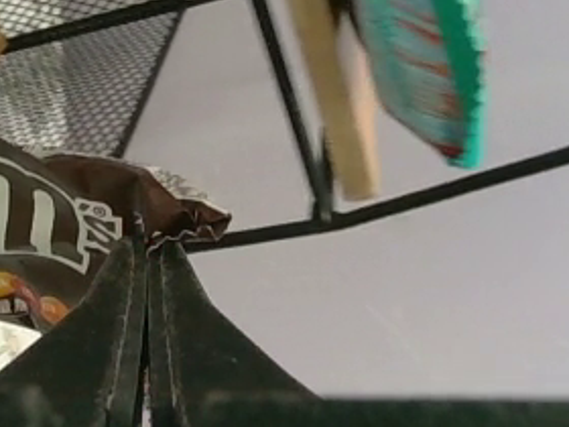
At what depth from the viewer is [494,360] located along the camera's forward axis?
38.9 centimetres

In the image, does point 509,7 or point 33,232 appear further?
point 509,7

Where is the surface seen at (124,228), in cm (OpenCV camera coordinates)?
(-2.8, 0.3, 14.0)

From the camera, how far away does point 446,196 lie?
0.564ft

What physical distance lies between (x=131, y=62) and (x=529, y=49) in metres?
0.206

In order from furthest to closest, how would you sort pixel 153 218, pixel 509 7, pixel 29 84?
pixel 509 7
pixel 29 84
pixel 153 218

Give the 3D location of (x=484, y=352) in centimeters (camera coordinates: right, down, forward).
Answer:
(9.0, 6.3, 39.0)

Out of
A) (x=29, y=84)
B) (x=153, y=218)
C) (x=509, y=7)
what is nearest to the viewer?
(x=153, y=218)

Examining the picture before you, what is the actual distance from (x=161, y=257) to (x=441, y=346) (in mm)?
285

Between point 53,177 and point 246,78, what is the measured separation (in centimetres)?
29.5

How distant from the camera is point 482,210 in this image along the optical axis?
0.396 meters

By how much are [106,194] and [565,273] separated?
29.2 cm

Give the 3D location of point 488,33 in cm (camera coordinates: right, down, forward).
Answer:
(9.8, -8.8, 40.2)

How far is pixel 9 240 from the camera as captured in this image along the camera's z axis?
149mm

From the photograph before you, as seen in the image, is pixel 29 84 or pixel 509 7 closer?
pixel 29 84

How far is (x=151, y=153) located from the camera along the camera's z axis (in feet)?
1.424

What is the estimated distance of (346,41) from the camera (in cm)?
16.1

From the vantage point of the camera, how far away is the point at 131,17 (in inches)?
12.46

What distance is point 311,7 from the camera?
0.492ft

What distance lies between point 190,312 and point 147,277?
0.018 m

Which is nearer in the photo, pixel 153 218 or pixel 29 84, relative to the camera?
pixel 153 218

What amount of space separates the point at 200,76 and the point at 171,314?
13.53 inches

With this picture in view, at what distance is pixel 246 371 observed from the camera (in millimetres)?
87
